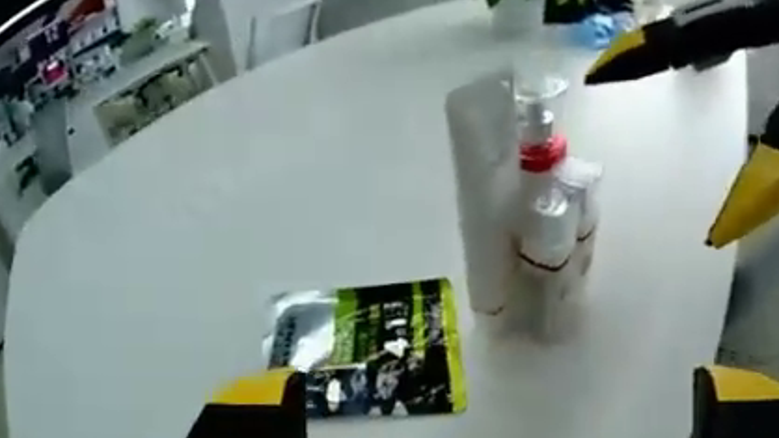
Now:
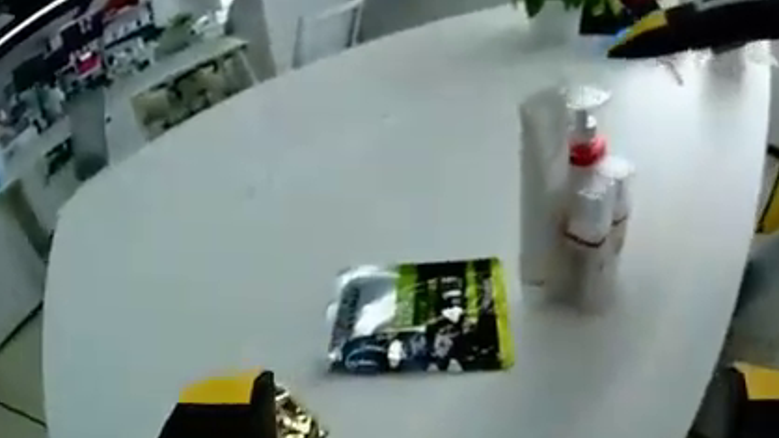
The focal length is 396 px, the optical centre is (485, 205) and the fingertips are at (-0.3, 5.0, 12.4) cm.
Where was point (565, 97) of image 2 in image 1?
[513, 87]
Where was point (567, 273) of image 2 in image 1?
[526, 298]
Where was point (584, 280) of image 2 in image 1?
[544, 308]
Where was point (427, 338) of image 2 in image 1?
[368, 376]
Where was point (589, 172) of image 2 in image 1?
[546, 179]
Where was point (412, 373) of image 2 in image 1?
[354, 418]
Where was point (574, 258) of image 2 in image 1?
[533, 282]
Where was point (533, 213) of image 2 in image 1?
[478, 230]
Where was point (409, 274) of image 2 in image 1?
[349, 300]
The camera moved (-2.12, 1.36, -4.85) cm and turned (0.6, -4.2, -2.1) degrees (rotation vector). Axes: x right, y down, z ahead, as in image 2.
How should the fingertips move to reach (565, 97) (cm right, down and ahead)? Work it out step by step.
In image 1: (513, 87)
Lens distortion: too large to triangulate
Depth ≈ 25.2 cm
Right of the camera ≈ 5.3 cm
Down from the camera ≈ -7.1 cm
Offset = (right, down, depth) - fingertips = (5.3, -7.1, 25.2) - (-0.3, 5.0, 12.4) = (5.6, -12.1, 12.8) cm
Would the fingertips close on that exact spot? no
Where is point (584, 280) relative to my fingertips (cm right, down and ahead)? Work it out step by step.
In image 1: (544, 308)
Lens distortion: small
Without the rotation = (544, 308) rotated by (-0.6, 4.2, 2.1) degrees = (570, 317)
Parallax in y = 317 - 280 = 37 px
Pixels from centre = 317 - 205 = 112 px
Depth = (focal length * move down - pixels from centre * move ahead) / parallax = (396 * 1.36 - 112 * (-4.85)) / 37 = (538.56 - (-543.2)) / 37 = 1081.76 / 37 = 29.2 cm
Right of the camera ≈ 7.6 cm
Down from the camera ≈ 5.7 cm
Offset = (right, down, depth) - fingertips = (7.6, 5.7, 29.2) - (-0.3, 5.0, 12.4) = (7.9, 0.7, 16.8) cm
Would the fingertips close on that exact spot? no
